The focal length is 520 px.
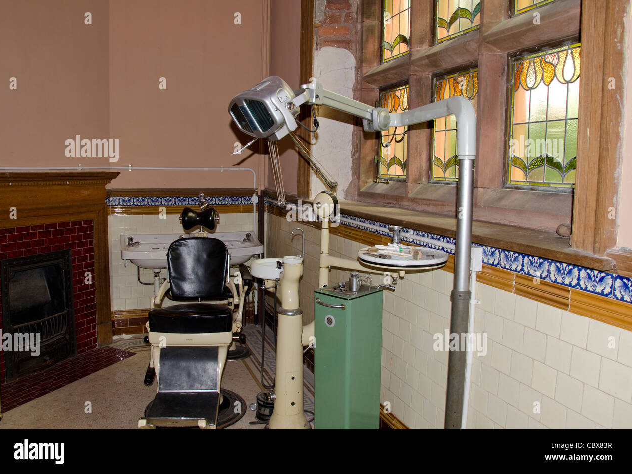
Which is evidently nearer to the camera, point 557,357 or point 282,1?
point 557,357

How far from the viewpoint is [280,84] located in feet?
5.81

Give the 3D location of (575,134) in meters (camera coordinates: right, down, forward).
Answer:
(1.12, -0.44, 2.26)

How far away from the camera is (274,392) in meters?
3.23

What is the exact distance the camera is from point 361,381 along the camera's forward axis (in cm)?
275

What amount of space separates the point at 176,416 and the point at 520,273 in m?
2.16

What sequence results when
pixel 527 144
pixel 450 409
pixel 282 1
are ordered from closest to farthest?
pixel 450 409 < pixel 527 144 < pixel 282 1

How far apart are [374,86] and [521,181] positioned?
1690mm

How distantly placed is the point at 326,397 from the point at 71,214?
281 cm

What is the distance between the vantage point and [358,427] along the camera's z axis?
276 centimetres

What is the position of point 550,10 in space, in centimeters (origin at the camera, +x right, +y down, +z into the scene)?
(102, -98, 227)

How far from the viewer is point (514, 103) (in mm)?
2588

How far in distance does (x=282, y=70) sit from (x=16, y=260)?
269cm

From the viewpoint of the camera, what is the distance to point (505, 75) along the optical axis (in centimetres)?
261

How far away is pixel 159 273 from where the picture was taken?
4617 millimetres

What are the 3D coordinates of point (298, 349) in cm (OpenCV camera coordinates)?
(-10, 65, 303)

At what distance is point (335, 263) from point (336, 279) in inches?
29.8

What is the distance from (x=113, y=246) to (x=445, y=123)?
3.21 metres

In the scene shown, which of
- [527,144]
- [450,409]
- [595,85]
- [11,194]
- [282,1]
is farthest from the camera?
[282,1]

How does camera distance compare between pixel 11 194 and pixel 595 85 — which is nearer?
pixel 595 85

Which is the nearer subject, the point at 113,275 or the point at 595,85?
the point at 595,85

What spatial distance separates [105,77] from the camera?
4583mm

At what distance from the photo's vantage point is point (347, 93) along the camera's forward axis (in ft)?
12.9
